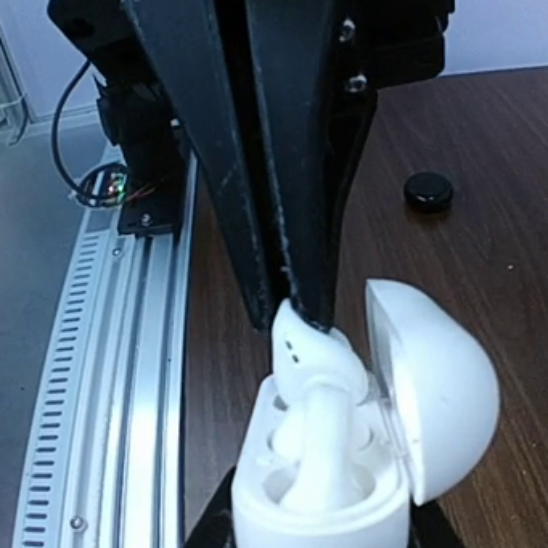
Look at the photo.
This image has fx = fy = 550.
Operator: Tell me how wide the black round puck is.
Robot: 0.048 m
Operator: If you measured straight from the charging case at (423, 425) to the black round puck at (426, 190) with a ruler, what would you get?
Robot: 0.467 m
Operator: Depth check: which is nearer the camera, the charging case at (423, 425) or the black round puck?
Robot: the charging case
